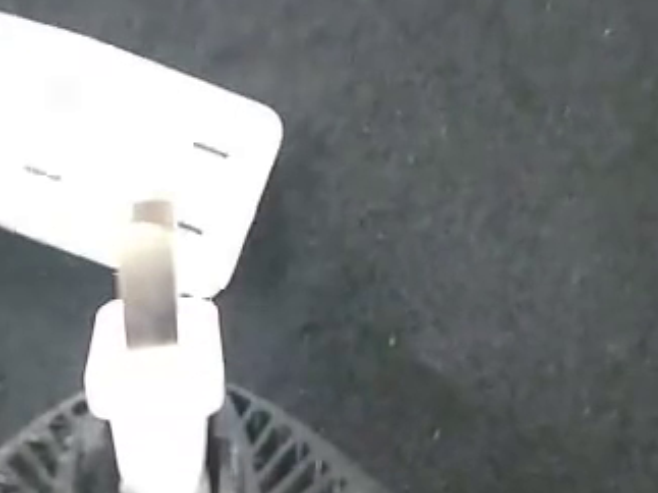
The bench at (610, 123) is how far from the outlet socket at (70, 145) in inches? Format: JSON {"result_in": 3.6}
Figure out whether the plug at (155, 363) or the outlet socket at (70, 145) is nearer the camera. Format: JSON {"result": "plug"}
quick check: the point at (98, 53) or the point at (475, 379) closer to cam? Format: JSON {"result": "point at (98, 53)"}
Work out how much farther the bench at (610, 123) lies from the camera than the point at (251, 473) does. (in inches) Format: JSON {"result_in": 2.3}
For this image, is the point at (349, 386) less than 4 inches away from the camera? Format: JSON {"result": false}
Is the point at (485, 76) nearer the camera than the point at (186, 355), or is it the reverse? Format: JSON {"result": "point at (186, 355)"}
